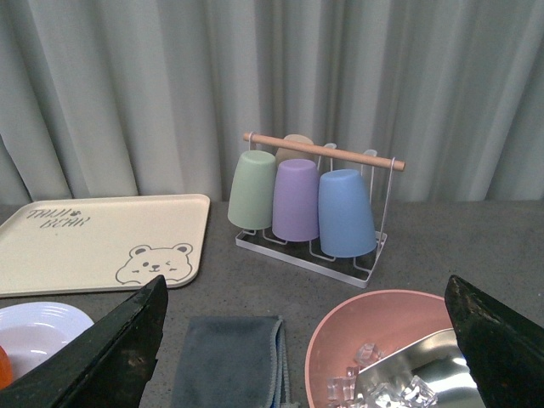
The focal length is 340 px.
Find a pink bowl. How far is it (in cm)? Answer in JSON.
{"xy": [392, 319], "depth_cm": 36.2}
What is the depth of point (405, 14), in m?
0.583
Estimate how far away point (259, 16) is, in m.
0.567
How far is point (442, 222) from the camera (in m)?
0.655
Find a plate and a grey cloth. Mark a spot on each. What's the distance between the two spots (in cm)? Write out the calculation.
Plate: pixel (36, 329), depth ≈ 42.5 cm
Grey cloth: pixel (233, 361), depth ≈ 38.7 cm
Difference across the image ≈ 25.5 cm
Depth difference = 42.5 - 38.7 = 3.8 cm
Total distance = √(difference across the image² + depth difference²) = √(25.5² + 3.8²) = 25.8 cm
